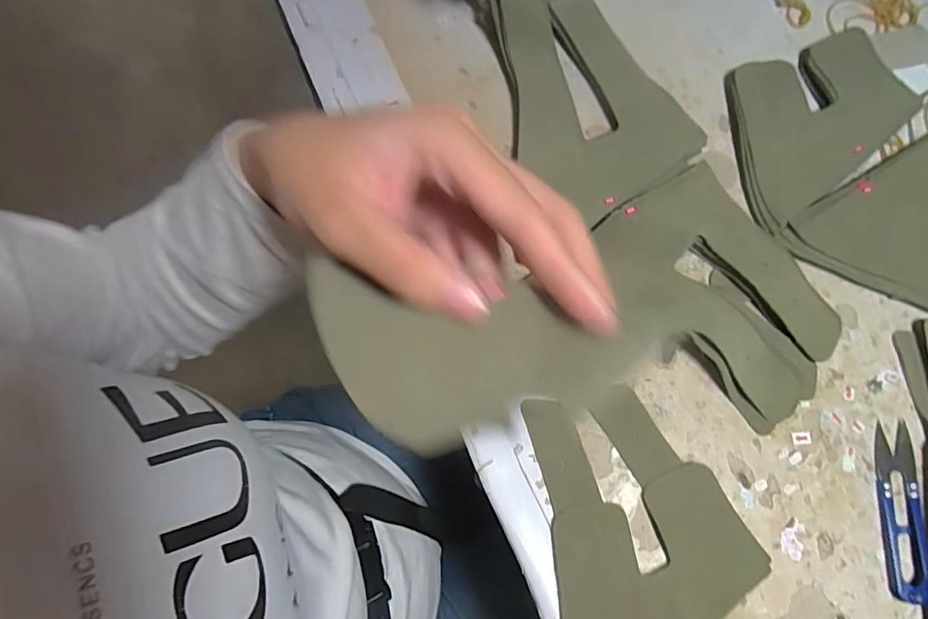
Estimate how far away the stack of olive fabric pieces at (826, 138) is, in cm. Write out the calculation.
Opposite edges: (750, 210), (909, 88)
Actual size ≈ 13.8 cm
Size in pixels = √((909 − 750)² + (210 − 88)²) = 200 px
Focal length ≈ 510 px
Depth = focal length × actual size ÷ size in pixels = 510 × 13.8 ÷ 200 = 35.2 cm
